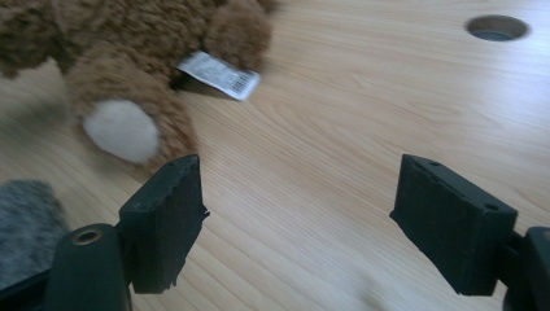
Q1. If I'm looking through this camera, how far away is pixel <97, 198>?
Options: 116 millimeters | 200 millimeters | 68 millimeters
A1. 200 millimeters

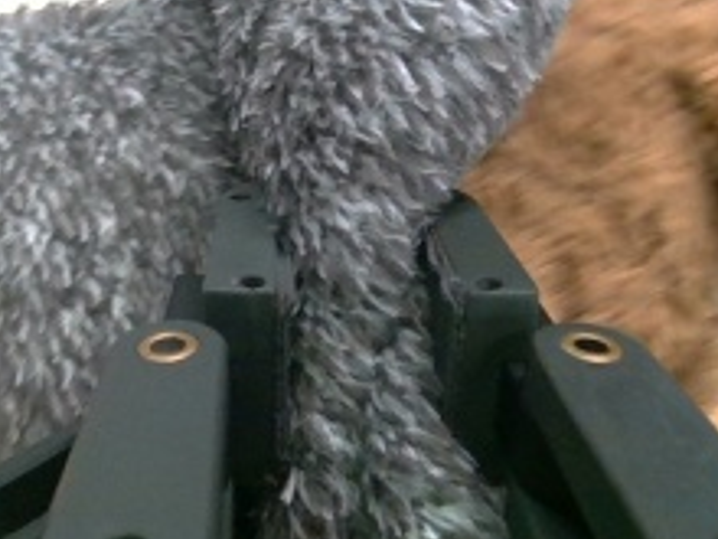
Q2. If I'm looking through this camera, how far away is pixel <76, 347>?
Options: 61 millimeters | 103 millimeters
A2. 103 millimeters

